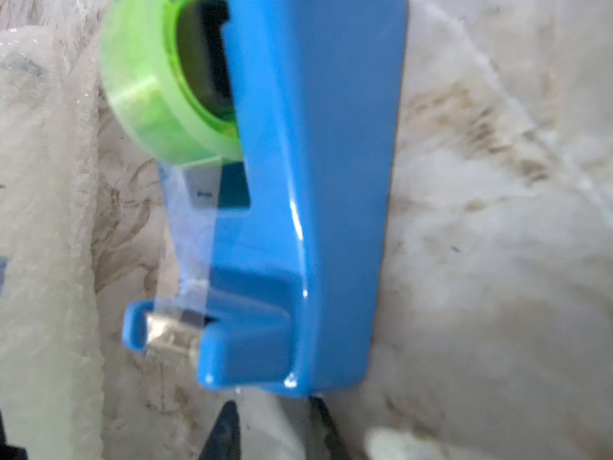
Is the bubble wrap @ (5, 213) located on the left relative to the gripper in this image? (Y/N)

Y

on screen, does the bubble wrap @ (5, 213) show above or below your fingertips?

above

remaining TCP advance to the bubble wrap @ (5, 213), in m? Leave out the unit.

0.096

